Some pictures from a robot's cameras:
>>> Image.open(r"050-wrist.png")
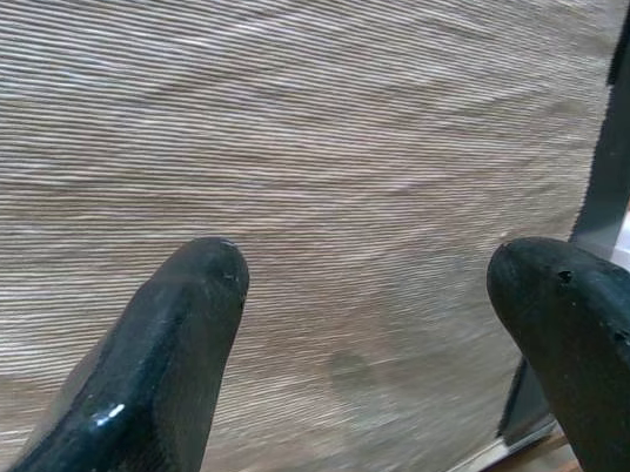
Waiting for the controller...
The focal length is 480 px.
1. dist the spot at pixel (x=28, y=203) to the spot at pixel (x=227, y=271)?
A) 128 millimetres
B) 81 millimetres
B)
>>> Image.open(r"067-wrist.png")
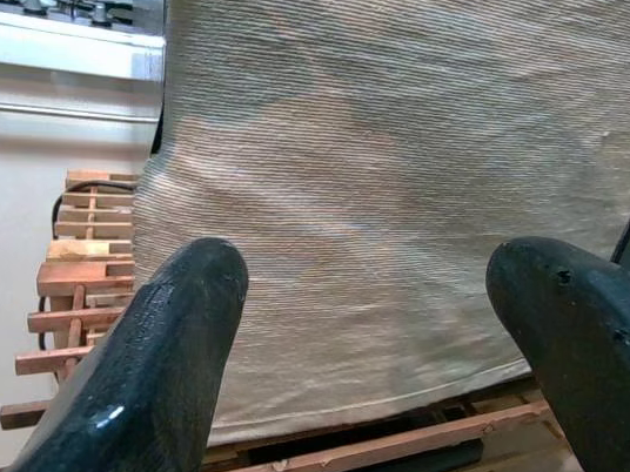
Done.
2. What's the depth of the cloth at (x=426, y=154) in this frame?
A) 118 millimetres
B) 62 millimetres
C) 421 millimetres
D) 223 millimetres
D)
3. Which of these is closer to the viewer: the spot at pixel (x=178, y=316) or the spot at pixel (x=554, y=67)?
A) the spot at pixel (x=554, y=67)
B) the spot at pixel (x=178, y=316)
B)
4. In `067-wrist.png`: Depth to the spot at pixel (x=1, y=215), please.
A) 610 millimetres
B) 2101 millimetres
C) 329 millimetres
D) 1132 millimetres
A)
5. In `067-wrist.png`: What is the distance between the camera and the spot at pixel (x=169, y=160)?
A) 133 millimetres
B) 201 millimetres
B)
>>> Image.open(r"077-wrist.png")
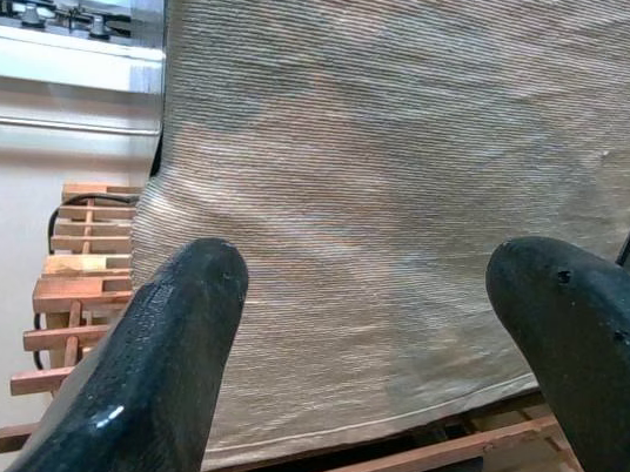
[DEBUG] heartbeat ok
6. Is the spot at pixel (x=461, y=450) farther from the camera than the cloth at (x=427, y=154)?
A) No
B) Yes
B)
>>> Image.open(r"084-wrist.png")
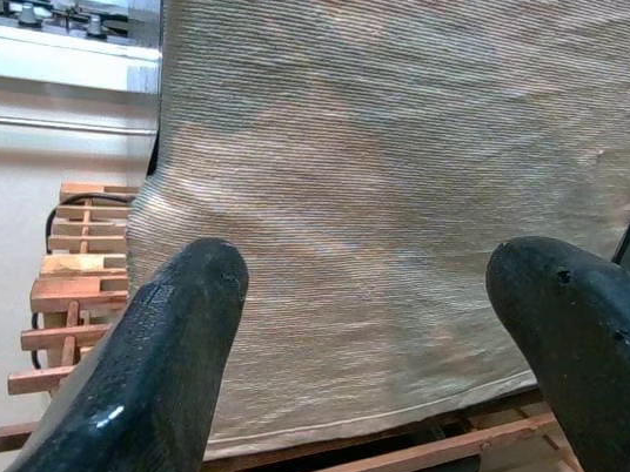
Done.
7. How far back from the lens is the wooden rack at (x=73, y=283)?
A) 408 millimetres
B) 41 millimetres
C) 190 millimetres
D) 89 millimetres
A)
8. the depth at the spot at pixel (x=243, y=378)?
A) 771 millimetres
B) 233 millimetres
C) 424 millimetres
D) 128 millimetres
B)
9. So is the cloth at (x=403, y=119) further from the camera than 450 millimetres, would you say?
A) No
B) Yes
A)
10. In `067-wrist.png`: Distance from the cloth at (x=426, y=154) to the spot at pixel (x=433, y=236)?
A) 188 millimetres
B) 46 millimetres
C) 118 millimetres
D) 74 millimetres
B)
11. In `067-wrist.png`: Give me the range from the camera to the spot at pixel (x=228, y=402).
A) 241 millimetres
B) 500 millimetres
A)
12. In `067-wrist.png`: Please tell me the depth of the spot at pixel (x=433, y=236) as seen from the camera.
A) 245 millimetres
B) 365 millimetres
A)
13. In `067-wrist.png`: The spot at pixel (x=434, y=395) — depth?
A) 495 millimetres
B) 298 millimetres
B)
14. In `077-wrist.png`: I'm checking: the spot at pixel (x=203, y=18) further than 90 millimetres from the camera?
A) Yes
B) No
A)
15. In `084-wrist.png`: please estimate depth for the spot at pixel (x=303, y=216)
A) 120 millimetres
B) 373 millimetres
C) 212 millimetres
C)
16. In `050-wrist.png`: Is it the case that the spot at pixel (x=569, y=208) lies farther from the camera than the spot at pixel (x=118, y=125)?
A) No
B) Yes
B)
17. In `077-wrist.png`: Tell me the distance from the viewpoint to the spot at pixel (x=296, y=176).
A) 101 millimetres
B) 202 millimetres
B)
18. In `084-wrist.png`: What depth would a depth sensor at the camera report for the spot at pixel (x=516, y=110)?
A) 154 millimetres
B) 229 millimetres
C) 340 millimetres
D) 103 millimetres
B)
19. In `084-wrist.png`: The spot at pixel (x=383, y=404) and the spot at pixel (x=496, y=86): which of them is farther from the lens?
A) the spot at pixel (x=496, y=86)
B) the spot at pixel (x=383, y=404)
B)
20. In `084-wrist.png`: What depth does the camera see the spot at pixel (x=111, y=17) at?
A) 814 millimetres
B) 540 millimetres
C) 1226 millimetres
A)
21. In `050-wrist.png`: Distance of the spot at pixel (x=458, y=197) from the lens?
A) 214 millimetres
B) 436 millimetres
A)
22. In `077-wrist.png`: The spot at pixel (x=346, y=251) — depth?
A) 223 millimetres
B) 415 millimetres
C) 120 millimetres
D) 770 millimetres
A)
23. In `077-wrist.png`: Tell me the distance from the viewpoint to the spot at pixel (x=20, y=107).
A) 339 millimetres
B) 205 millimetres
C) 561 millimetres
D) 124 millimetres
C)
